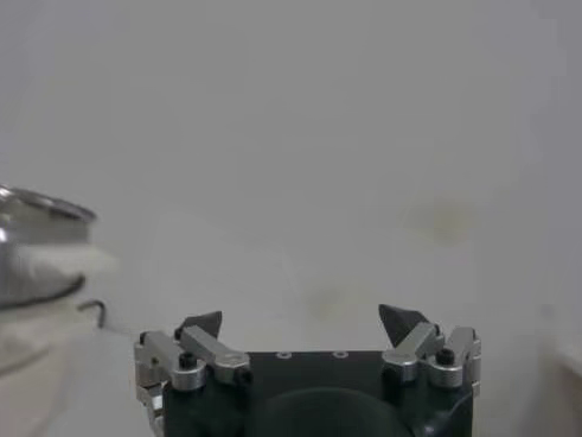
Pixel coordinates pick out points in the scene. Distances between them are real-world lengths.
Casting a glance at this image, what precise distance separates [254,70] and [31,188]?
0.44 m

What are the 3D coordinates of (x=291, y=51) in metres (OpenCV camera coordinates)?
(0.000, -0.276, 0.655)

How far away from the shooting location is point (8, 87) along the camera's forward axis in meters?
0.69

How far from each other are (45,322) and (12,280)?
0.04m

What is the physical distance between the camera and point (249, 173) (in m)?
0.66

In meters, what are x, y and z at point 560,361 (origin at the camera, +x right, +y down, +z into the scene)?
(0.453, 0.241, 0.659)

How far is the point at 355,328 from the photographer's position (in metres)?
0.67

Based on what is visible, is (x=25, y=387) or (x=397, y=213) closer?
(x=25, y=387)

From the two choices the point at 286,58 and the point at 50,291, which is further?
the point at 286,58

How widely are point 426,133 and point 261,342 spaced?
44.5cm

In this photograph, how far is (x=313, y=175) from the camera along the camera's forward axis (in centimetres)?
65.4

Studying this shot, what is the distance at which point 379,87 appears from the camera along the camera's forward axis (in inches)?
25.45

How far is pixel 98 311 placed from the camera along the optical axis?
66.6cm

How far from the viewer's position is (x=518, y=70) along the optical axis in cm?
64.4

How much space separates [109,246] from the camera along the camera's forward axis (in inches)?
26.27

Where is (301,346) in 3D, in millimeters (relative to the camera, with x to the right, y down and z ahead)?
(18, 218, 670)

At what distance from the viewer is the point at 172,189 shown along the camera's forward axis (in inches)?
26.21

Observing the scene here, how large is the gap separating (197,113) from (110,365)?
417 mm

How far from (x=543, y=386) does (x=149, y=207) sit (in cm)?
73.7

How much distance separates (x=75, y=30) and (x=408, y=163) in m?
0.63

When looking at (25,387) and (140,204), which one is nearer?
(25,387)
